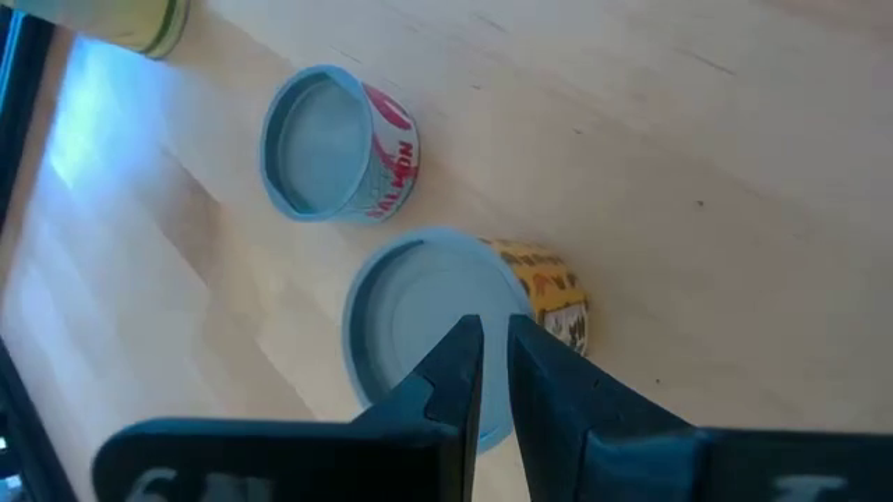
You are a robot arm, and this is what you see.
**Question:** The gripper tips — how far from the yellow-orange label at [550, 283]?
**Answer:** 37 mm

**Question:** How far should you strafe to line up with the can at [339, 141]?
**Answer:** Left 57 mm

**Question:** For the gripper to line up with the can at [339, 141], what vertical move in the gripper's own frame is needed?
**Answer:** Up 36 mm

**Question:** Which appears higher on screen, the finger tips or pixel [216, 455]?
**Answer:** The finger tips

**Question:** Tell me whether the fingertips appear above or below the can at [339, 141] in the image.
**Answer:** Below

